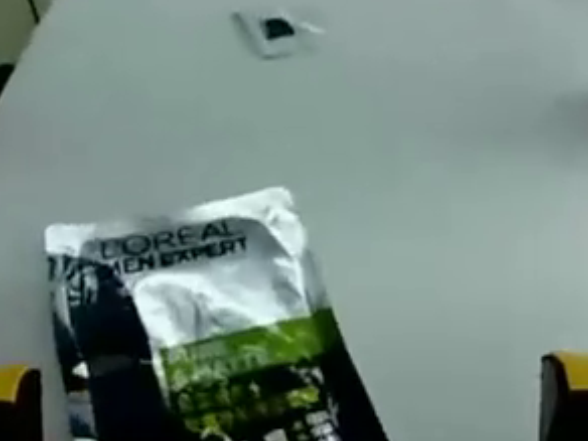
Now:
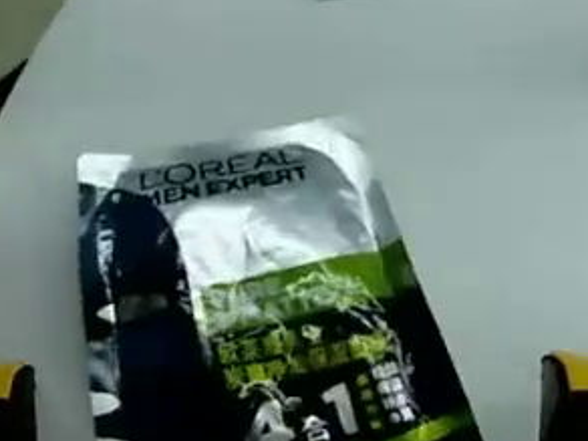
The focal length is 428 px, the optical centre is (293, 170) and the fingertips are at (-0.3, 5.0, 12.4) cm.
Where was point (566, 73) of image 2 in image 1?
[502, 129]
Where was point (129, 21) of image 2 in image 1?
[85, 79]
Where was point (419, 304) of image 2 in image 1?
[345, 361]
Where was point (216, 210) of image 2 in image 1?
[169, 279]
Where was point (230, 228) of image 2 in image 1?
[182, 296]
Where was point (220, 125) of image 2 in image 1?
[169, 196]
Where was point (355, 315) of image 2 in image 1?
[292, 371]
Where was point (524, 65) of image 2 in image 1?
[460, 124]
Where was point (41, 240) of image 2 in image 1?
[17, 300]
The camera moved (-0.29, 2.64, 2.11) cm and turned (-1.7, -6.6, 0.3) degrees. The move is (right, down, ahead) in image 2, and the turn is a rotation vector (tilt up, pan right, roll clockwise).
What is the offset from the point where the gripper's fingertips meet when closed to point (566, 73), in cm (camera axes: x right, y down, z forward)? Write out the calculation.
In image 1: (502, 129)
Lens distortion: too large to triangulate
Estimated depth ≈ 23.2 cm
Right of the camera ≈ 17.8 cm
Down from the camera ≈ -6.3 cm
From the fingertips = (right, down, depth) − fingertips = (17.8, -6.3, 23.2) − (-0.3, 5.0, 12.4) = (18.1, -11.3, 10.8) cm
Between the fingers? no
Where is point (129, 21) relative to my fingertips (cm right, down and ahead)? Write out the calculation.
In image 1: (85, 79)
Lens distortion: too large to triangulate
Estimated depth ≈ 23.8 cm
Right of the camera ≈ -10.0 cm
Down from the camera ≈ -9.2 cm
From the fingertips = (right, down, depth) − fingertips = (-10.0, -9.2, 23.8) − (-0.3, 5.0, 12.4) = (-9.7, -14.2, 11.4) cm
Between the fingers? no
